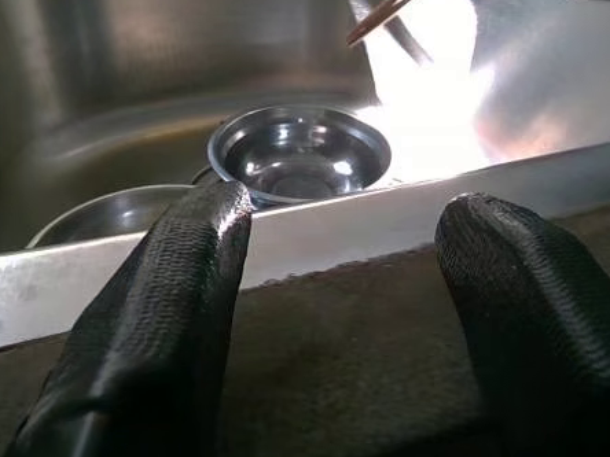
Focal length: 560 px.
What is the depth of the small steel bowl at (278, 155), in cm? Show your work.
Physical span ≈ 15.7 cm
Edge pixels: (209, 161), (389, 147)
Span in pixels = √((389 − 209)² + (161 − 147)²) = 181 px
Distance = focal length × physical span ÷ span in pixels = 560 × 15.7 ÷ 181 = 48.6 cm
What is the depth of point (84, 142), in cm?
50.0
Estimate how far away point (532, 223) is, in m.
0.083
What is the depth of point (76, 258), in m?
0.123
